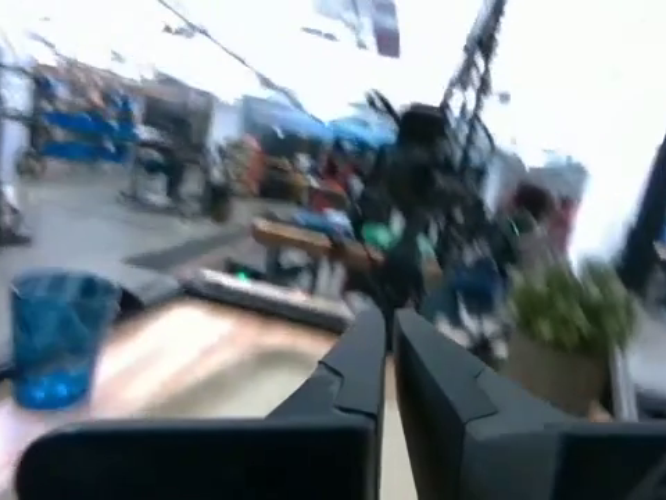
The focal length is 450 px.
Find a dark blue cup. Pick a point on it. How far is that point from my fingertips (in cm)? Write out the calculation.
Where the fingertips would meet: at (399, 332), depth: about 11.0 cm
Dark blue cup: at (64, 300), depth: about 39.1 cm
Forward = object depth - fingertip depth = 39.1 - 11.0 = 28.1 cm
Right of the fingertips: about -26.8 cm
Down from the fingertips: about 2.2 cm
Total distance = sqrt(forward^2 + right^2 + down^2) = sqrt(28.1^2 + (-26.8)^2 + 2.2^2) = 38.9 cm
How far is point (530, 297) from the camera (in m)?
0.592
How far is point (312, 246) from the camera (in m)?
1.695
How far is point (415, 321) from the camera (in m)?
0.096
